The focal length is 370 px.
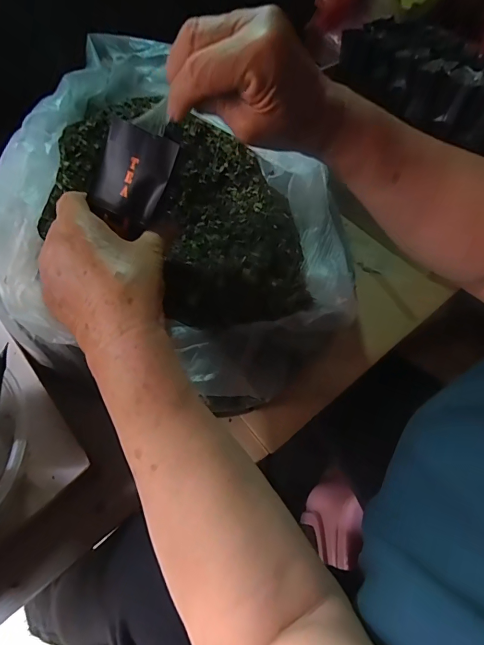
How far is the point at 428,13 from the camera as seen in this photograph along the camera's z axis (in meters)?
0.62

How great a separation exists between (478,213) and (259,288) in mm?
176

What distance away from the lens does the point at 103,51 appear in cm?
40.1

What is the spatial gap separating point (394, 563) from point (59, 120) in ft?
1.40

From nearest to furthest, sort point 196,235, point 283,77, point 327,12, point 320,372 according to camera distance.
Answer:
point 283,77 < point 320,372 < point 196,235 < point 327,12

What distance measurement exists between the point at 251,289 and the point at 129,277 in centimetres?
12.5

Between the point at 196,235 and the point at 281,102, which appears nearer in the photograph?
the point at 281,102

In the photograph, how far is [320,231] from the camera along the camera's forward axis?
374 mm

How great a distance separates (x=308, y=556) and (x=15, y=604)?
0.23 meters

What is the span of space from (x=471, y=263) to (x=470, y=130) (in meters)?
0.27

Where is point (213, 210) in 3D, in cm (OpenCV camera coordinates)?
(-3.2, -12.4, 41.3)

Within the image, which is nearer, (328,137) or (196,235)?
(328,137)

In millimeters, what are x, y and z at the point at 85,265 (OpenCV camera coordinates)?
(-95, -35, 227)

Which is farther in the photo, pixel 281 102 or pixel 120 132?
pixel 120 132

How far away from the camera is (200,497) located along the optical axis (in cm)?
20.1

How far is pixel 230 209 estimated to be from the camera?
0.41 metres

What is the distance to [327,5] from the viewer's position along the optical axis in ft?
2.04

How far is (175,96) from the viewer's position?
0.23 meters

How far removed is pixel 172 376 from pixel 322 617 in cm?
14.9

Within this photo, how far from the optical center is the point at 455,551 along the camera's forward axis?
0.18m

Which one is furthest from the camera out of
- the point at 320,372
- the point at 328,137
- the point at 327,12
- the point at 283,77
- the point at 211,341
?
the point at 327,12

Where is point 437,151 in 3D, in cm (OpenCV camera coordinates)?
(14.0, -12.3, 26.6)

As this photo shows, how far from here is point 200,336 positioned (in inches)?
11.69
